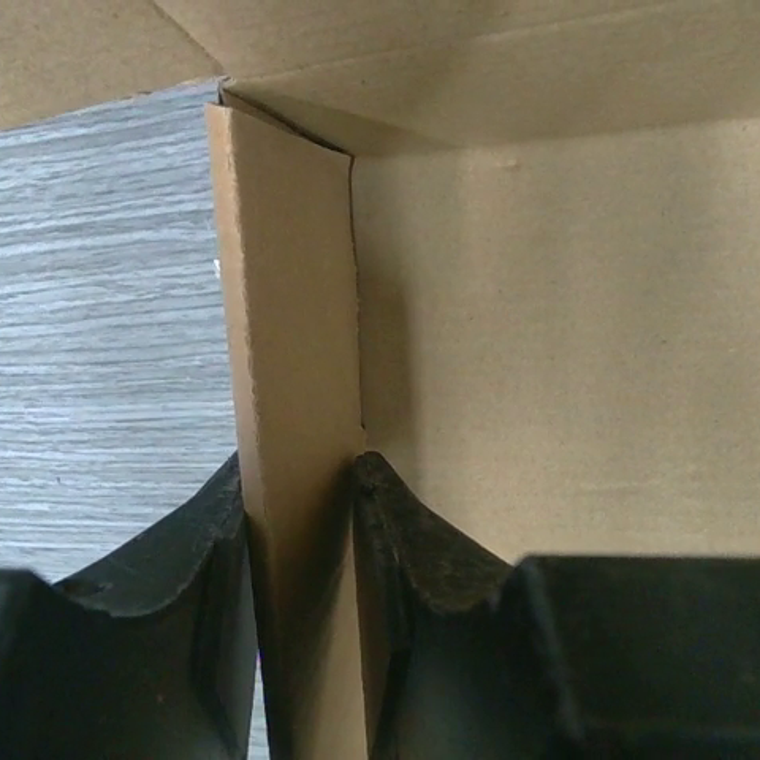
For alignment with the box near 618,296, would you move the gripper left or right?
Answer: right
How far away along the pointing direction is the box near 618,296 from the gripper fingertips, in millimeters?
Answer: 19
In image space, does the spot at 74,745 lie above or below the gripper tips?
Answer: below
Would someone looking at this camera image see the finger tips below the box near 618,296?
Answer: yes
